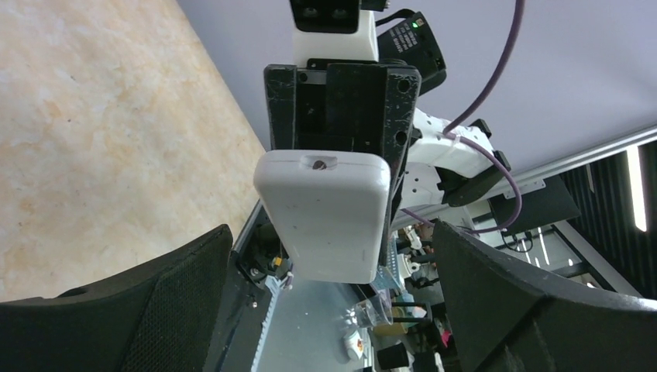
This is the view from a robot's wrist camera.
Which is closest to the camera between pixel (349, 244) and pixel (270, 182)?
Pixel (270, 182), it seems.
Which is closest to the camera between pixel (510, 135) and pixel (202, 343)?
Pixel (202, 343), it seems.
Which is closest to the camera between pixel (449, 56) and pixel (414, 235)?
Pixel (449, 56), it seems.
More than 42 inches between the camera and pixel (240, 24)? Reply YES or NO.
NO.
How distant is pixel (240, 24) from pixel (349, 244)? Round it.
It comes to 28 inches.
